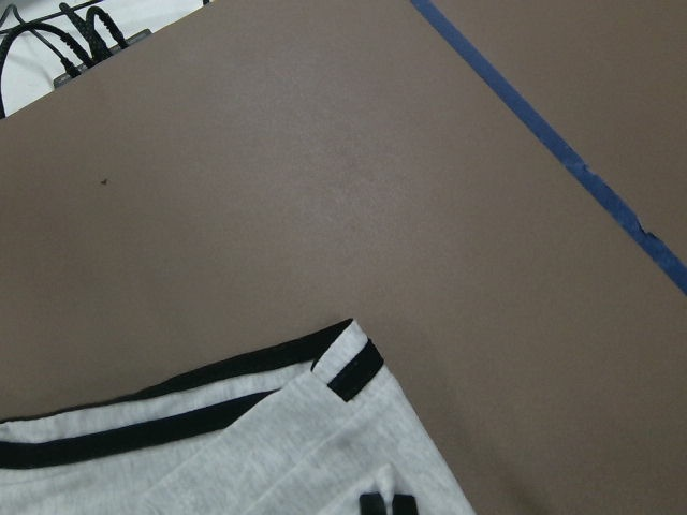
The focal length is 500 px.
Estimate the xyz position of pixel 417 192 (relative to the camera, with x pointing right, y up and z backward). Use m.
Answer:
(0.038, 0.034, -0.264)

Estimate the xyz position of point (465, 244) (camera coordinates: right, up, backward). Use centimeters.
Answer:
(6.1, 0.6, -25.2)

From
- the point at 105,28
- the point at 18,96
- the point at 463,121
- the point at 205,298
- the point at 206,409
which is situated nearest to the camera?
the point at 206,409

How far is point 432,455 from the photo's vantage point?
0.206m

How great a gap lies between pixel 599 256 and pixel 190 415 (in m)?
0.211

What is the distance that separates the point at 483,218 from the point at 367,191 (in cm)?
6.2

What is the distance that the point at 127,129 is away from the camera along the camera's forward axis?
295 mm

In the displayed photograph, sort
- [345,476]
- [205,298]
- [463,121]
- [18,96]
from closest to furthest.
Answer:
1. [345,476]
2. [205,298]
3. [463,121]
4. [18,96]

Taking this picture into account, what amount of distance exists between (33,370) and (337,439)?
159 mm

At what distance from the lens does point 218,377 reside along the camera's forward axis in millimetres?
236

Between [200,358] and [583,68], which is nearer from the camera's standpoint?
[200,358]

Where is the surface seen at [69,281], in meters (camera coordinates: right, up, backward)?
(-0.147, -0.014, -0.264)

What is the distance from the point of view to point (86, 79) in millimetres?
311

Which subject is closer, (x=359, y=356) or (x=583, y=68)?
(x=359, y=356)

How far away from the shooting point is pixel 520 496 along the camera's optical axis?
211mm

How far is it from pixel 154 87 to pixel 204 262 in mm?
123

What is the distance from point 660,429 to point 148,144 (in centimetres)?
29.8

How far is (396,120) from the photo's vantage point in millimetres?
281

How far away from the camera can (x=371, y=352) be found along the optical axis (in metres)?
0.220

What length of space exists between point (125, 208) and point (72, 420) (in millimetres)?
113

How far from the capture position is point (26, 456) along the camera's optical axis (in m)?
0.232

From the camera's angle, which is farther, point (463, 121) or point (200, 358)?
point (463, 121)

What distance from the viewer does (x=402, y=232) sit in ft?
0.844
